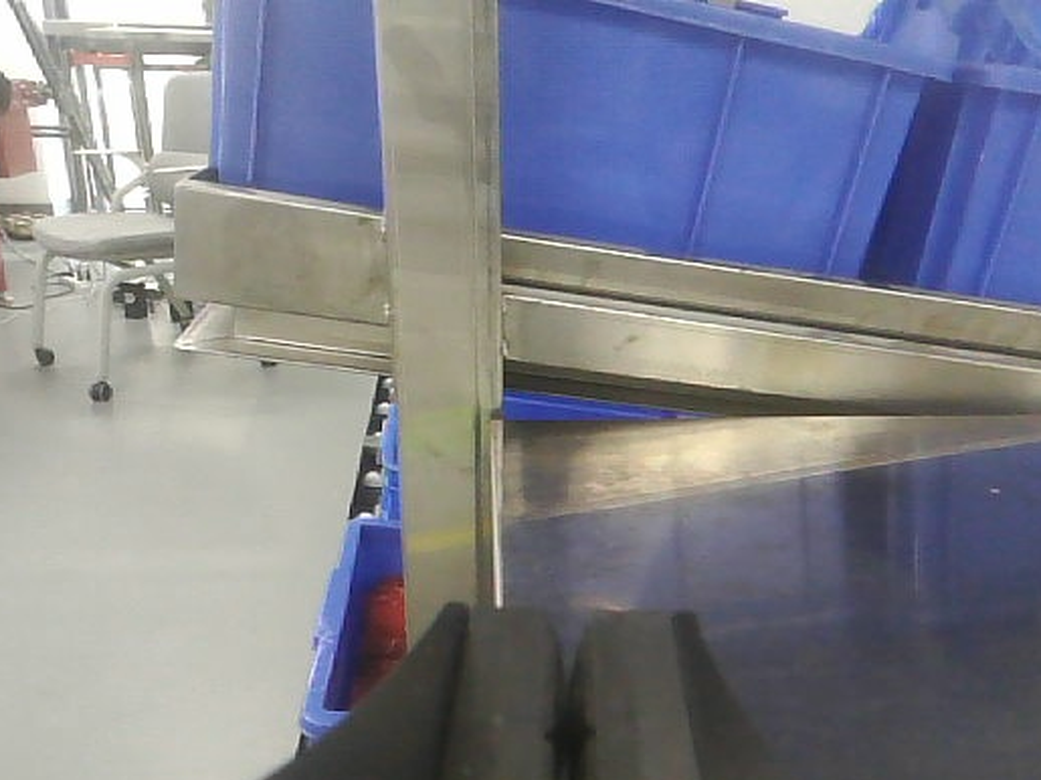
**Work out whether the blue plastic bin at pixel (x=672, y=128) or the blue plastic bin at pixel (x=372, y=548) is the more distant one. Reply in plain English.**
When the blue plastic bin at pixel (x=672, y=128) and the blue plastic bin at pixel (x=372, y=548) are compared by camera distance, the farther is the blue plastic bin at pixel (x=372, y=548).

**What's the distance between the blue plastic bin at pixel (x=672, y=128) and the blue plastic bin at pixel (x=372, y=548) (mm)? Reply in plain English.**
The distance separating the blue plastic bin at pixel (x=672, y=128) and the blue plastic bin at pixel (x=372, y=548) is roughly 494 millimetres.

